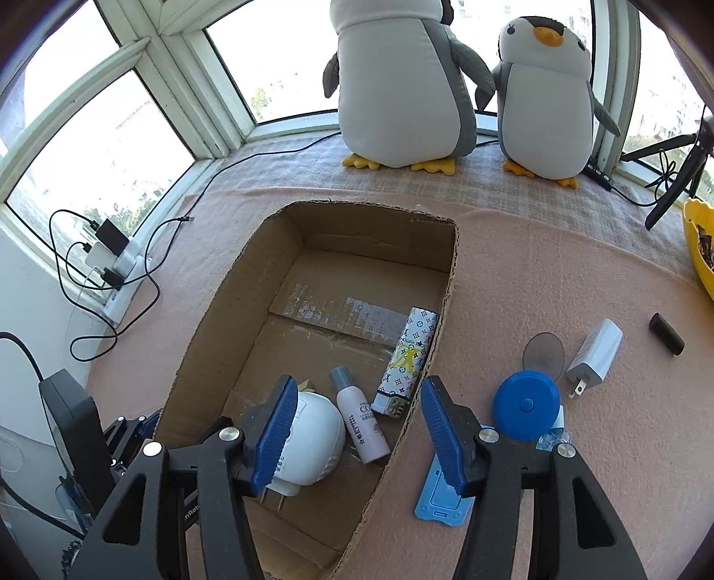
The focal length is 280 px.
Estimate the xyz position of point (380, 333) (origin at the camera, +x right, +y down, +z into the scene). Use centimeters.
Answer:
(1.8, 1.9, 21.4)

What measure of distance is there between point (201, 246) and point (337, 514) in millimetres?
379

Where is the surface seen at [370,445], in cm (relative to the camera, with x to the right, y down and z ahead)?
(0.8, 8.8, 16.1)

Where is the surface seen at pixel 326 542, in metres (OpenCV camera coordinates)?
(-0.023, 0.173, 0.148)

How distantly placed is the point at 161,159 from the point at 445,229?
1.952 feet

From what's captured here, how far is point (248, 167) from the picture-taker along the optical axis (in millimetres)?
434

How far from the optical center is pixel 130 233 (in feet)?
1.314

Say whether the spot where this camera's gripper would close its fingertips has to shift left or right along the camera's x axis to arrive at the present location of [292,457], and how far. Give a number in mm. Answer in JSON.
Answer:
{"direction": "left", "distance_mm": 38}

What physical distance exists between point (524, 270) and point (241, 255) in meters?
0.250

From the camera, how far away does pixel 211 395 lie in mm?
209

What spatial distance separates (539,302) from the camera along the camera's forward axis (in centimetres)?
19.7

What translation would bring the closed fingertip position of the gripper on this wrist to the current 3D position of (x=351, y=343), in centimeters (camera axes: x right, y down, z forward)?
(-0.6, -0.9, 8.9)

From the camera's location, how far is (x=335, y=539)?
0.489 ft

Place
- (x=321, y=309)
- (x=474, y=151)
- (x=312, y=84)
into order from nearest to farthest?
1. (x=321, y=309)
2. (x=474, y=151)
3. (x=312, y=84)

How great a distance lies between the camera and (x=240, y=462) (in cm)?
6.6

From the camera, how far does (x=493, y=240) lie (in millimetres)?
235

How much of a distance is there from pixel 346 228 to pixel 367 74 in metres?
0.189

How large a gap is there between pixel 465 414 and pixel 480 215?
0.230 meters

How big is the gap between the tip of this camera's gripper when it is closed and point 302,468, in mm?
65

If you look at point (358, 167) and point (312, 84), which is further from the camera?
point (312, 84)

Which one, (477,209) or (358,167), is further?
(358,167)

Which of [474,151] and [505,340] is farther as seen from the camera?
[474,151]

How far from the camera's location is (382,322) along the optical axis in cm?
21.8

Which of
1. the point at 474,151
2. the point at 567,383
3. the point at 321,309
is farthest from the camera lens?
the point at 474,151

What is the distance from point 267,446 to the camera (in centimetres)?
7.4

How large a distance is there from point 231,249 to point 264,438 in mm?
307

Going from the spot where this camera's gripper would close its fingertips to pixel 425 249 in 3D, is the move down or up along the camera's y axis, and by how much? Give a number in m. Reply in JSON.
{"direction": "up", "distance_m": 0.084}
